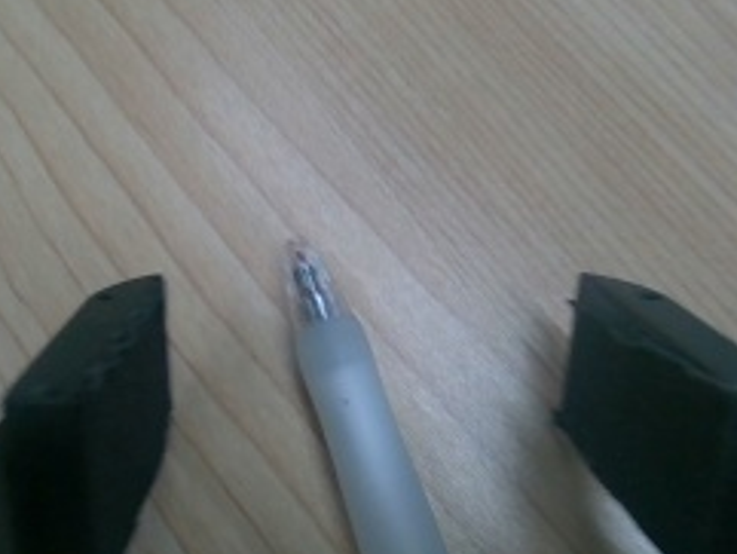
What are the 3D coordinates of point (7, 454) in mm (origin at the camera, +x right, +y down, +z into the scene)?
(-35, 17, 62)

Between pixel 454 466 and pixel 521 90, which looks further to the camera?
pixel 521 90

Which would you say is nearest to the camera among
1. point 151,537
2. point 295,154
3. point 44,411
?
point 44,411

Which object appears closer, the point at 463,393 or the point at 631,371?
the point at 631,371

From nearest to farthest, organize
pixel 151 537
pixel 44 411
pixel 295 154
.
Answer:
1. pixel 44 411
2. pixel 151 537
3. pixel 295 154

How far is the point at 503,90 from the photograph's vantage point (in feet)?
0.428

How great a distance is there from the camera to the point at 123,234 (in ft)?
0.385

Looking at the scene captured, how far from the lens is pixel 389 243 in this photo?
11.8 cm

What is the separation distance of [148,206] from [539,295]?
0.233 feet

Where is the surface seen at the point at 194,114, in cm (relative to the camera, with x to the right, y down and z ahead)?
(-3.4, -3.1, 12.7)

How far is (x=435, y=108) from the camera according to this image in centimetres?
12.9

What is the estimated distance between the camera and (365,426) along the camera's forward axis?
0.101 metres

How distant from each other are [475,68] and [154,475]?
9.5 centimetres

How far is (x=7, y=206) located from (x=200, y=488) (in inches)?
2.51

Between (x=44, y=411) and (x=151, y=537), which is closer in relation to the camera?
(x=44, y=411)

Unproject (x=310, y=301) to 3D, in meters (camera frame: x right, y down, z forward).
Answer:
(-0.010, 0.004, 0.112)

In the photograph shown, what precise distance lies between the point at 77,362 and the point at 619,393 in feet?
0.200

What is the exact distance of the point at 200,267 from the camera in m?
0.115

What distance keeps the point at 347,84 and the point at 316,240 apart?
3.4cm

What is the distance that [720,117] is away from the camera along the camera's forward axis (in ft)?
0.425

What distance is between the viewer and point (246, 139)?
0.125 metres

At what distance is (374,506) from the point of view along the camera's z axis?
98mm
